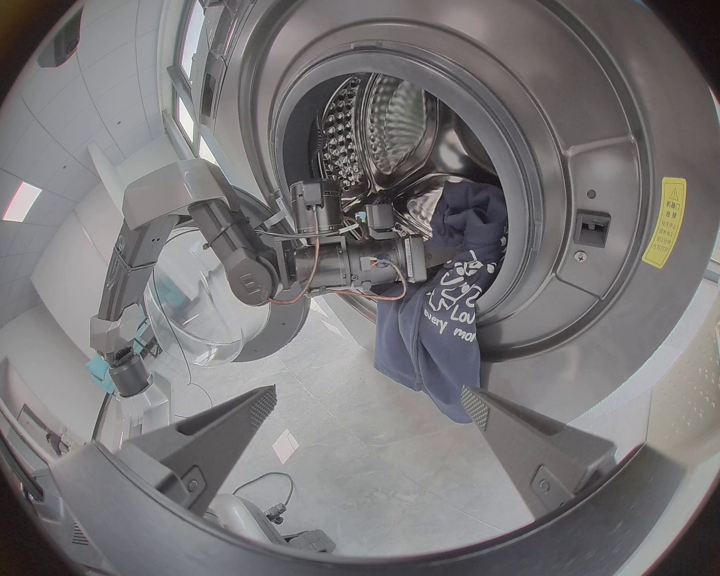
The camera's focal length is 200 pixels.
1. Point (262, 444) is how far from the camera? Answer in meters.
Approximately 0.527 m.
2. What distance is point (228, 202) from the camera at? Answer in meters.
0.184 m.
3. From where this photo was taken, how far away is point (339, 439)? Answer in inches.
Its depth is about 18.4 in.
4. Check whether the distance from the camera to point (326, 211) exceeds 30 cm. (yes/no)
No
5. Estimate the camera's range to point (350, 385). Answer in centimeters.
Somewhere near 58.6 cm.
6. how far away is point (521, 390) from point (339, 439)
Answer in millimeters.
It comes to 468 mm.
